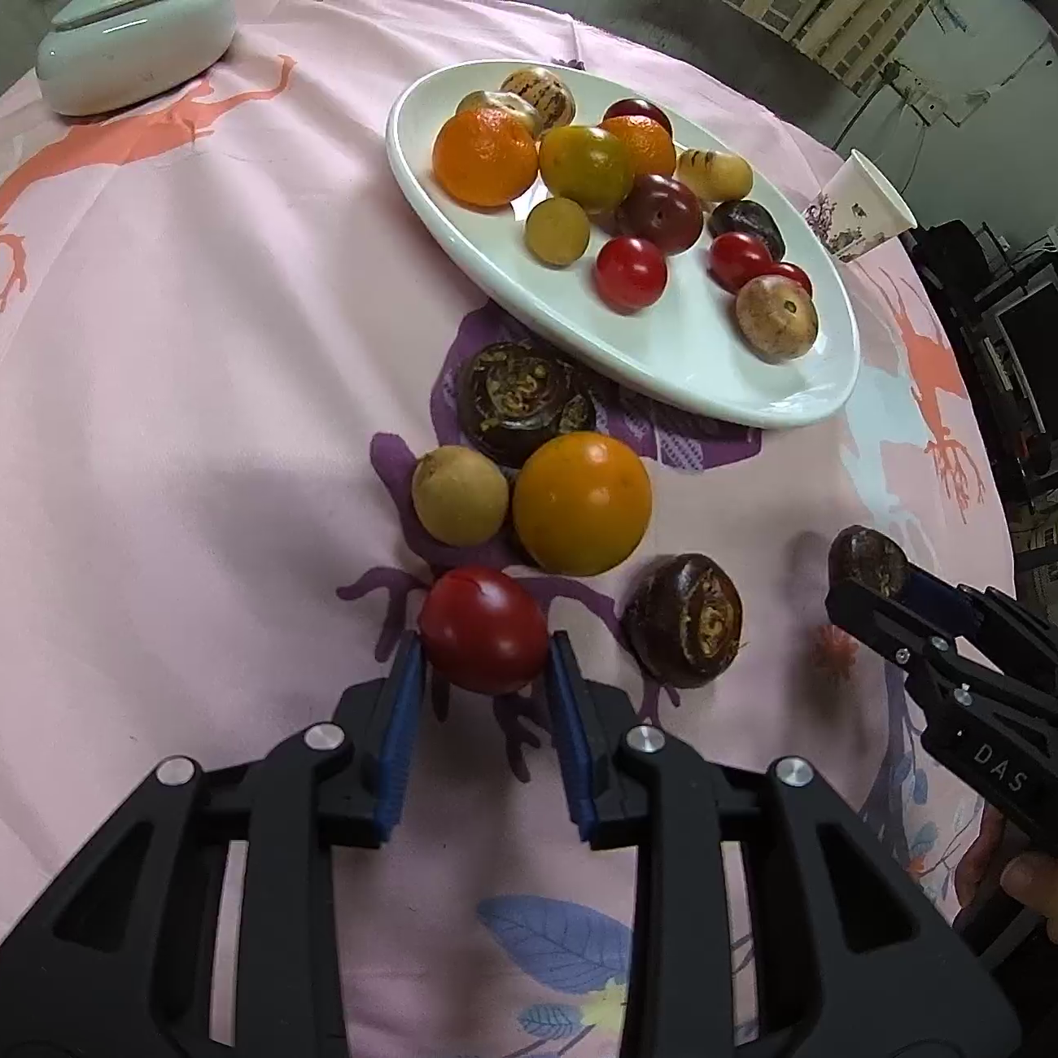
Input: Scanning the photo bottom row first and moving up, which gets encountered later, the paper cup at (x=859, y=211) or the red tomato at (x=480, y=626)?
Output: the paper cup
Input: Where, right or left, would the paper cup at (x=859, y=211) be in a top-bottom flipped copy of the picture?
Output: right
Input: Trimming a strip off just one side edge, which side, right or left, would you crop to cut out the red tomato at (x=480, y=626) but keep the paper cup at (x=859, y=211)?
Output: left
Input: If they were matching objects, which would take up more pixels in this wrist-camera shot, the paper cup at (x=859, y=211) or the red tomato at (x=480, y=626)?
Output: the red tomato
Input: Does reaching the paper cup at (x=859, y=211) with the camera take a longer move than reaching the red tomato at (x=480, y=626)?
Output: yes
